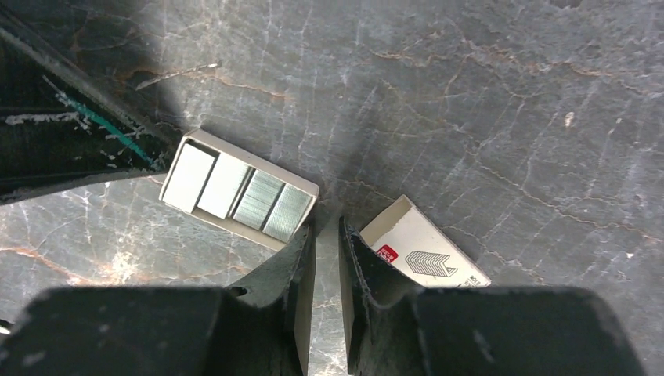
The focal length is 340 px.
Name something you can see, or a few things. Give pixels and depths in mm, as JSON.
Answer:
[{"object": "staples", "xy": [239, 190], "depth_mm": 139}]

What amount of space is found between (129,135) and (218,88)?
0.118ft

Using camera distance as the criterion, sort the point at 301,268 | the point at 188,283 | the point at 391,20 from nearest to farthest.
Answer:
the point at 301,268
the point at 391,20
the point at 188,283

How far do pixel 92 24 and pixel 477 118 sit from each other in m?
0.149

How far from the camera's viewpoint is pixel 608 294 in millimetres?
169

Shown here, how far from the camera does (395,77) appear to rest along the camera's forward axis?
129 mm

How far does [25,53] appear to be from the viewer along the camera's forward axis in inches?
3.42

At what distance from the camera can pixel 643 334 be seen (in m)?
0.180

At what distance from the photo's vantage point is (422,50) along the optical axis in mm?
125

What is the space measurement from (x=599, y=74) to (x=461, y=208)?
0.073 metres

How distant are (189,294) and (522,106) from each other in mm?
141

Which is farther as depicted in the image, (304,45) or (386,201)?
(386,201)

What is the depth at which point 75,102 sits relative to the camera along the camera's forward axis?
10.0cm

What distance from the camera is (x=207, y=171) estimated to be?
13.1 centimetres

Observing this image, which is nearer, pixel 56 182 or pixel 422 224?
pixel 56 182

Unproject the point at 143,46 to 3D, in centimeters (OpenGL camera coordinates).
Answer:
(-6.9, 5.3, -12.4)

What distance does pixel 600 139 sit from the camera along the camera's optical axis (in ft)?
0.455

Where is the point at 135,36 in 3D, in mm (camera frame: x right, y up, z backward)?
(-71, 56, -123)
